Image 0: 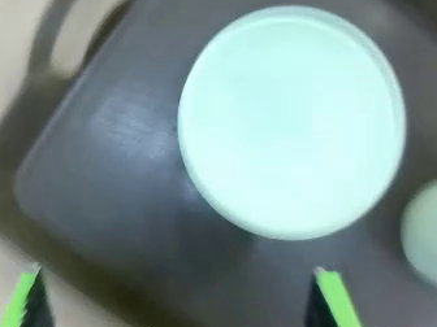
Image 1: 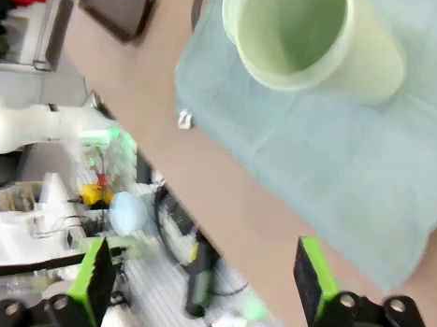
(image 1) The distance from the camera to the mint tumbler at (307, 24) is 0.25 meters.
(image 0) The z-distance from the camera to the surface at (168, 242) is 0.28 meters.
